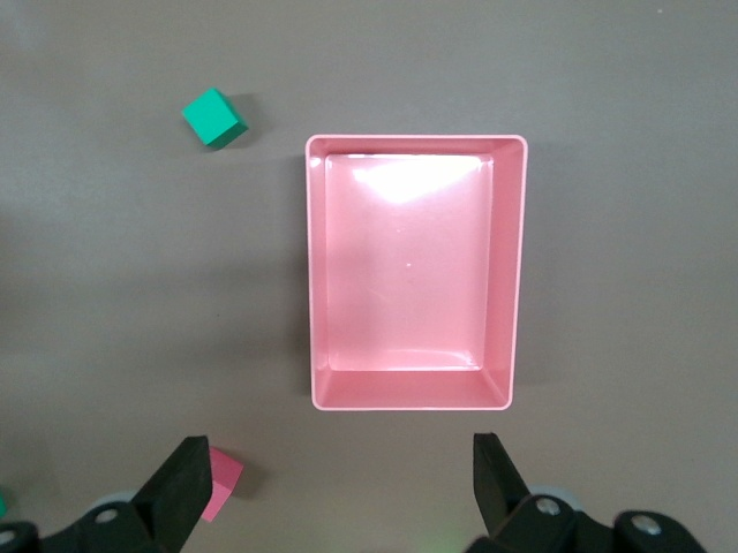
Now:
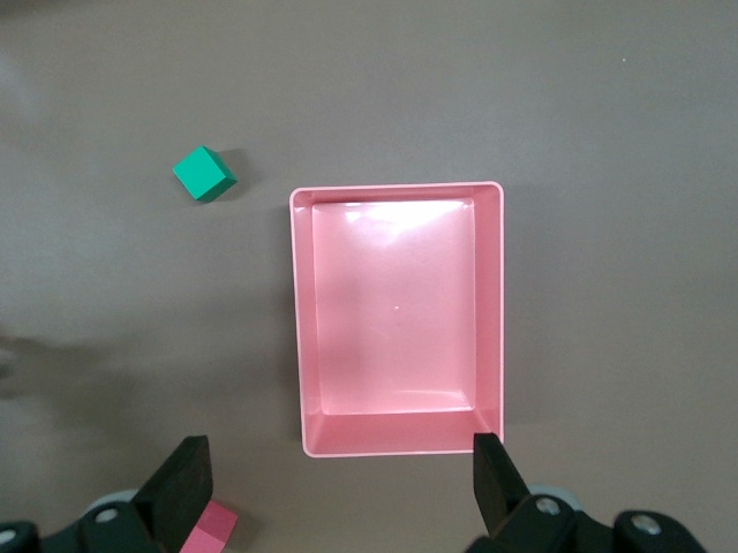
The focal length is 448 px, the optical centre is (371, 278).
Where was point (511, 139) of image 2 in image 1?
[535, 94]
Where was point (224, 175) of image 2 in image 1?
[235, 121]
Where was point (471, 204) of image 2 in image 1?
[489, 161]
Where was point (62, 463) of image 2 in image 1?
[69, 410]
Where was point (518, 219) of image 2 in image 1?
[537, 178]
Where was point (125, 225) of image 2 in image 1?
[131, 170]
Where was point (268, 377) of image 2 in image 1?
[276, 331]
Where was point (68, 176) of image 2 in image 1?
[71, 117]
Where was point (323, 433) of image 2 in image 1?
[331, 388]
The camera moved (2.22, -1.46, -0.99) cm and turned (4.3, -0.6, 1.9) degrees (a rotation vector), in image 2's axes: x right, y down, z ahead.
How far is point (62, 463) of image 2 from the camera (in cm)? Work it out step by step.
In image 1: (69, 410)
Lens distortion: small
Without the rotation = (69, 410) rotated by (-4.3, 0.6, -1.9) degrees = (73, 457)
Disparity in x = 73 - 62 = 11 px
Pixels from centre = 73 - 371 = -298 px
Depth = (focal length * move right - pixels from centre * move ahead) / disparity = (448 * 2.22 - (-298) * (-0.99)) / 11 = (994.56 - 295.02) / 11 = 699.54 / 11 = 63.6 cm
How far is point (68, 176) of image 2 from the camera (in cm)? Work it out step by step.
In image 1: (71, 117)
Lens distortion: small
Without the rotation = (71, 117) rotated by (-4.3, 0.6, -1.9) degrees = (80, 165)
Disparity in x = 80 - 68 = 12 px
Pixels from centre = 80 - 371 = -291 px
Depth = (focal length * move right - pixels from centre * move ahead) / disparity = (448 * 2.22 - (-291) * (-0.99)) / 12 = (994.56 - 288.09) / 12 = 706.47 / 12 = 58.9 cm
